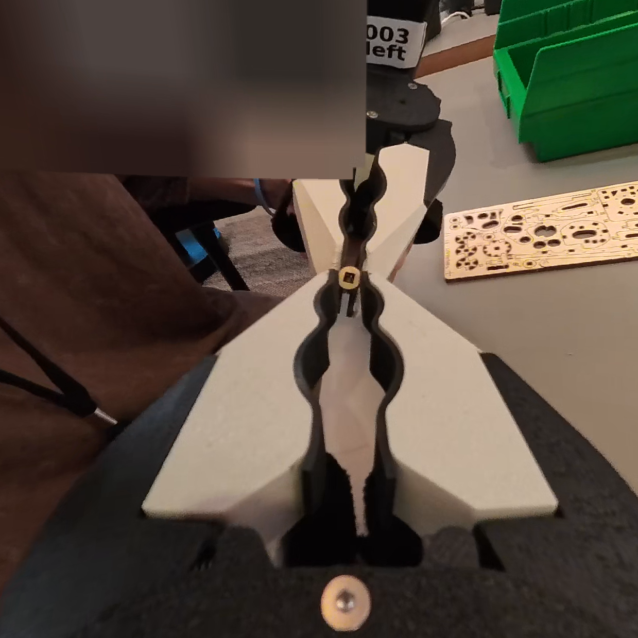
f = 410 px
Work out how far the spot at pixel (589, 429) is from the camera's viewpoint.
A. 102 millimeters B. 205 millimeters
B.
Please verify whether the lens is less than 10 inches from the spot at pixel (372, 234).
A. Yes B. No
A.
